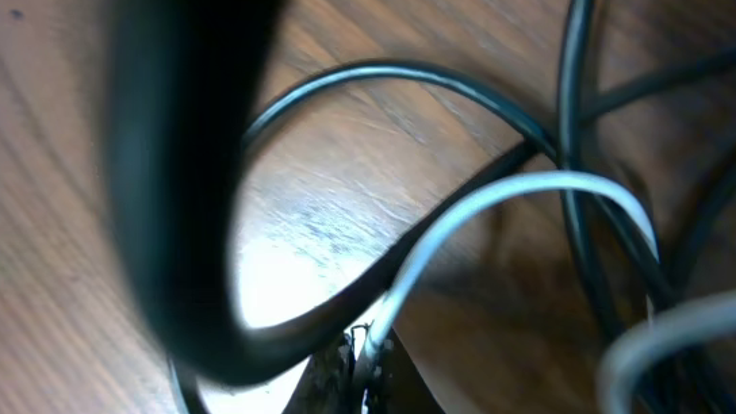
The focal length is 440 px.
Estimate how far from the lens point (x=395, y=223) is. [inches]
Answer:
4.6 inches or so.
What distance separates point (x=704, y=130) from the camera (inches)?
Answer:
Looks like 3.9 inches.
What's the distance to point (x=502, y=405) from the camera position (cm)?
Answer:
That's 11.1 centimeters.
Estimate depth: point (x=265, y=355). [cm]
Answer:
Roughly 12.4 centimeters.
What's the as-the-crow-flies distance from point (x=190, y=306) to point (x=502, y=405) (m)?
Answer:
Roughly 0.091 meters in a straight line.
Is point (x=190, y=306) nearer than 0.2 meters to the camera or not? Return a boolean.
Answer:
true
